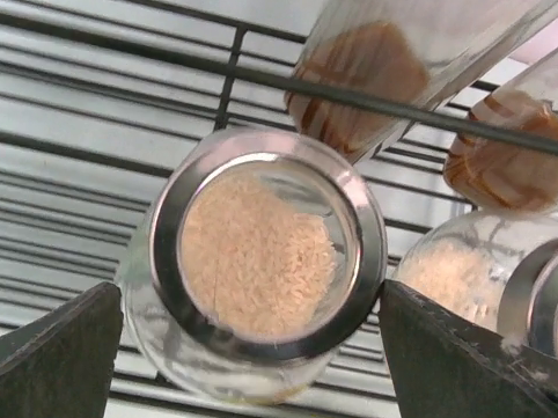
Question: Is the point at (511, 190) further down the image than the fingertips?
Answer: no

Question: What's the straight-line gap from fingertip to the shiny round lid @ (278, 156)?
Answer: 4.1 centimeters

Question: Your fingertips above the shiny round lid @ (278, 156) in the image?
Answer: no

